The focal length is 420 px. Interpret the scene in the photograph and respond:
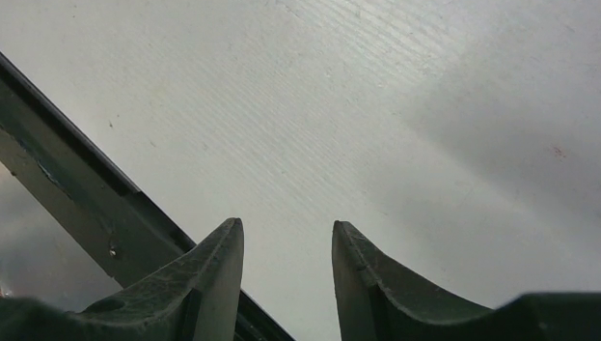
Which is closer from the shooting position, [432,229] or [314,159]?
[432,229]

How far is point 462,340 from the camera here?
4.4cm

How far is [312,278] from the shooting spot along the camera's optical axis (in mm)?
276

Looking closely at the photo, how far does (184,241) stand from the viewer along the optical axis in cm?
35.4

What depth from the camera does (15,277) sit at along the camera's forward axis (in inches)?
26.76

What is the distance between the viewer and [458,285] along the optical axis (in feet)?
0.71

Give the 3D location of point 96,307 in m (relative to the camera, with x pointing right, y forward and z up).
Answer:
(-0.036, 0.072, -0.024)

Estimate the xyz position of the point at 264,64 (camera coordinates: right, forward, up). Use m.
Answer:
(-0.019, 0.228, 0.057)

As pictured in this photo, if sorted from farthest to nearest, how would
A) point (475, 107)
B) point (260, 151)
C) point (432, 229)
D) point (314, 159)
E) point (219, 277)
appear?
point (260, 151), point (314, 159), point (432, 229), point (475, 107), point (219, 277)

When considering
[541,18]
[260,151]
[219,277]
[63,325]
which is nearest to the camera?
[63,325]

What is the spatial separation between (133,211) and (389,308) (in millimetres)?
349

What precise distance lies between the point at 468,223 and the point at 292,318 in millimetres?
160

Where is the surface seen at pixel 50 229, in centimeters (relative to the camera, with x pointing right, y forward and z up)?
(-30.5, 50.1, -7.2)

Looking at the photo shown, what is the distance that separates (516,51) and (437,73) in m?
0.03

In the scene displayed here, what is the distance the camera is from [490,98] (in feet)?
0.56

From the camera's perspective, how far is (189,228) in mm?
334

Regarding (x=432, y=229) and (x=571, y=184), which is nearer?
(x=571, y=184)

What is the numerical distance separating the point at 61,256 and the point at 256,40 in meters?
0.44

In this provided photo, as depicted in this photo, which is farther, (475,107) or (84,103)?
(84,103)

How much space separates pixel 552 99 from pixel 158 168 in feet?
0.86

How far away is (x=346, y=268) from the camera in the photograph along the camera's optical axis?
0.11 meters

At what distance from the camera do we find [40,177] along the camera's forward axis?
1.482 feet

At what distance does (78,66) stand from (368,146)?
25.0 cm
